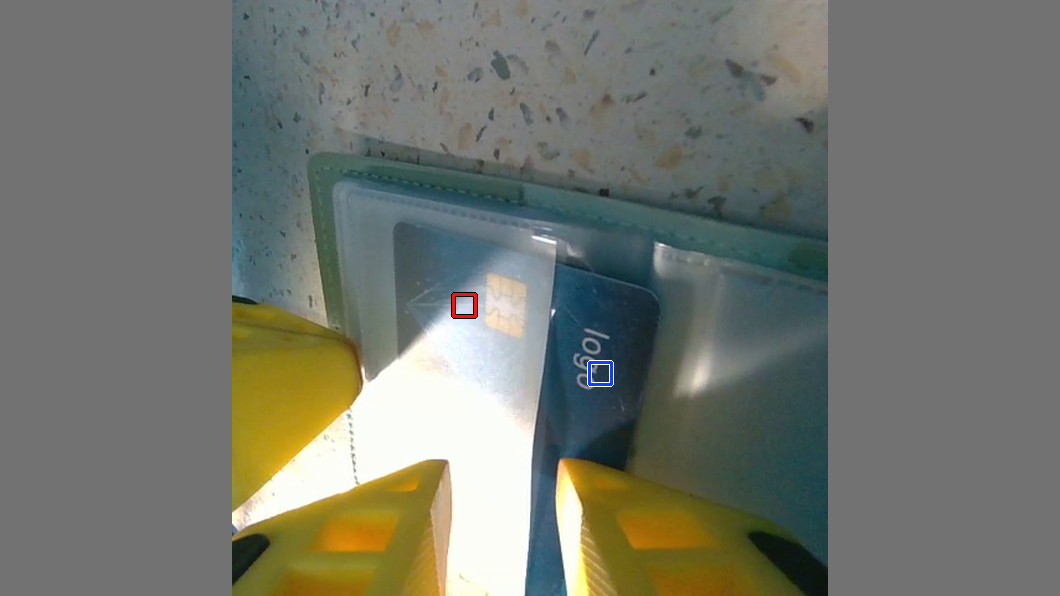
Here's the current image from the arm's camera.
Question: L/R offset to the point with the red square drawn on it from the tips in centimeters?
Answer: 0.8 cm left to line up with the point with the red square drawn on it.

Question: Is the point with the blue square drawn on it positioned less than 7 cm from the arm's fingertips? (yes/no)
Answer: Yes.

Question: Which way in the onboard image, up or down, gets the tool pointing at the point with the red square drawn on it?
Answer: Nudge it up.

